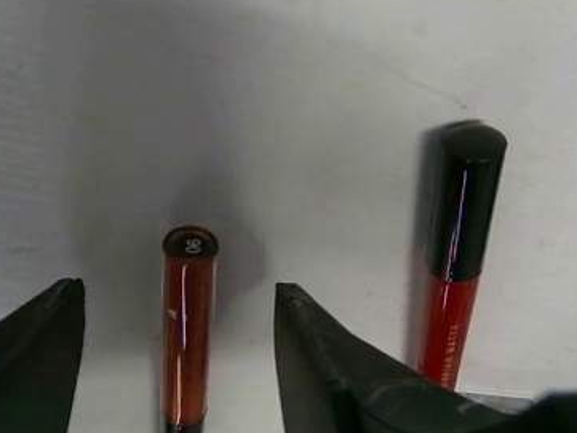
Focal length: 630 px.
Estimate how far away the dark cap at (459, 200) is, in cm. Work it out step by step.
True span: about 1.3 cm
Edge pixels: (433, 197), (493, 205)
Apparent span = sqrt((493 - 433)^2 + (205 - 197)^2) = 61 px
Depth = focal length * true span / apparent span = 630 * 1.3 / 61 = 13.4 cm
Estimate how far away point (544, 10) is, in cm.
12.1
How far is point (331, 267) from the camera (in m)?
0.16
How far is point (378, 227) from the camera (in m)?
0.15
